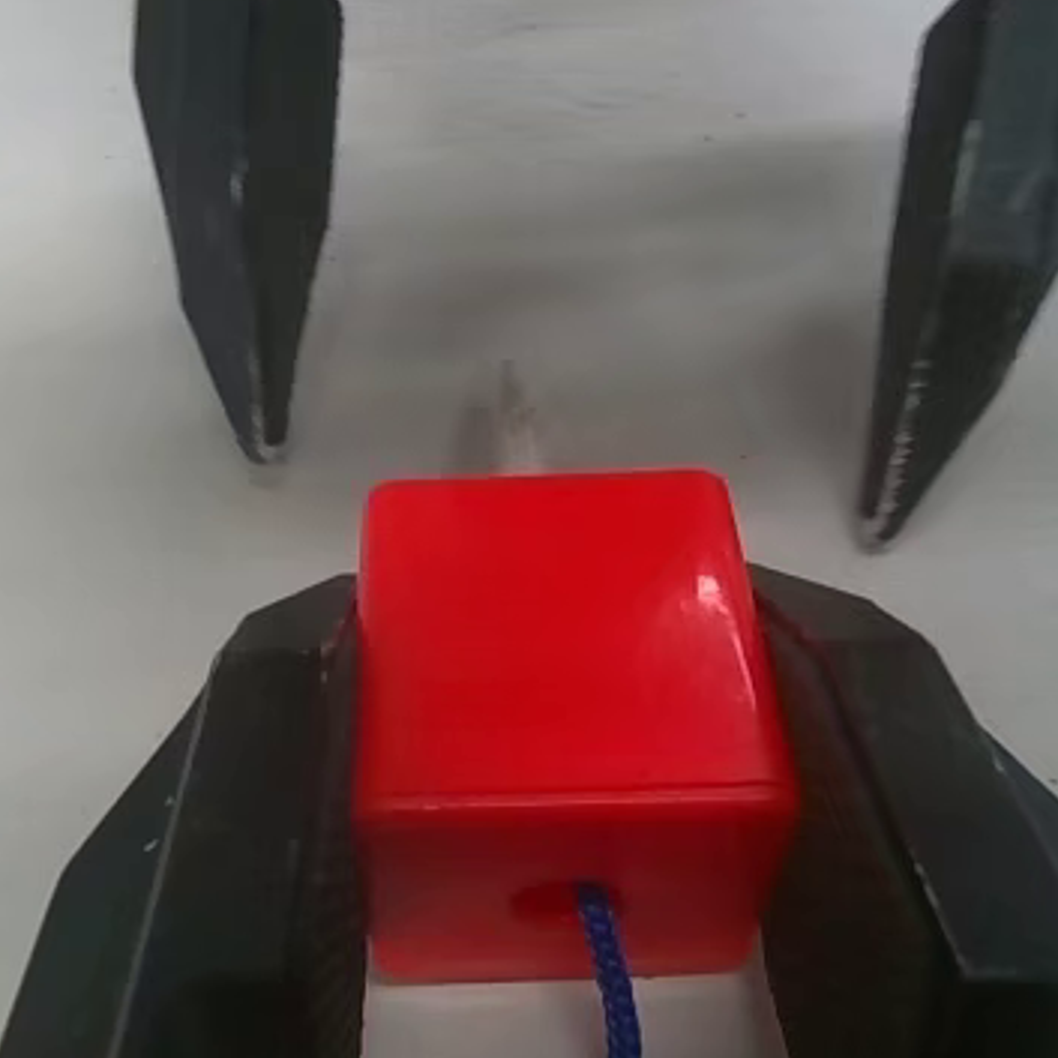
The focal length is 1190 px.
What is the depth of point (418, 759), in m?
0.077
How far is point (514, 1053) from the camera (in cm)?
8.8
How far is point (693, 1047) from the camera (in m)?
0.087
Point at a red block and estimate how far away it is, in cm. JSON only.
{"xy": [570, 708], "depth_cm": 7.8}
